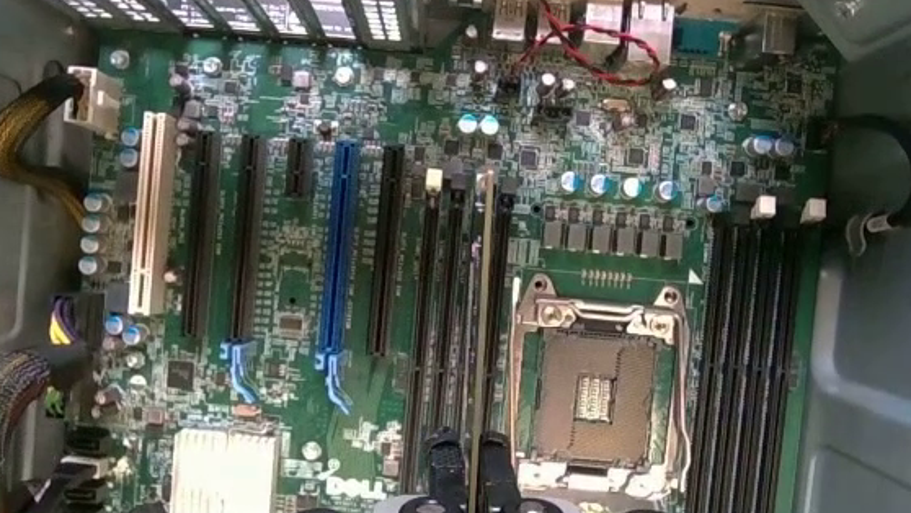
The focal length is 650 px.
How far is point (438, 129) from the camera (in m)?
0.279
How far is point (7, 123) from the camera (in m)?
0.215
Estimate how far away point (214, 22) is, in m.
0.266
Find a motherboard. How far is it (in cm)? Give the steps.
Pixel: (353, 252)
Opposite edges: (91, 295), (814, 278)
Apparent size = √((814 − 91)² + (295 − 278)²) = 723 px
Real size ≈ 31.4 cm
Depth = focal length × real size ÷ apparent size = 650 × 31.4 ÷ 723 = 28.2 cm
